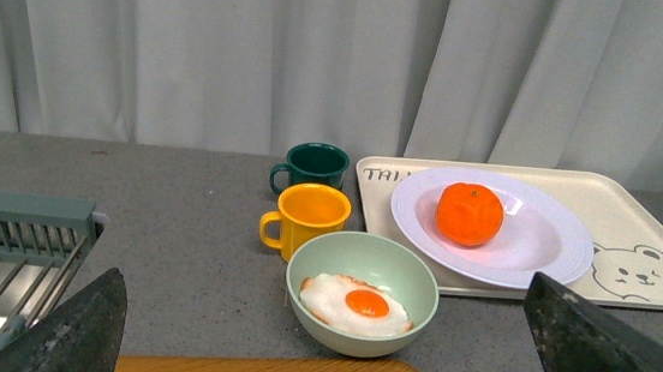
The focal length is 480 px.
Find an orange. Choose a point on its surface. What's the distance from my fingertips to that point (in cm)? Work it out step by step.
Where the fingertips would meet: at (320, 297), depth ≈ 10.2 cm
Orange: at (469, 210), depth ≈ 53.1 cm
Forward = object depth - fingertip depth = 53.1 - 10.2 = 42.9 cm
Right of the fingertips ≈ 20.3 cm
Down from the fingertips ≈ -0.6 cm
Straight-line distance = sqrt(forward^2 + right^2 + down^2) = sqrt(42.9^2 + 20.3^2 + (-0.6)^2) = 47.5 cm
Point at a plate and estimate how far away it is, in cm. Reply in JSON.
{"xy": [544, 238], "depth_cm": 57.9}
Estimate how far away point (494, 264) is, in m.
0.541
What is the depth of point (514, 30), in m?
0.603
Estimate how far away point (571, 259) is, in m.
0.529
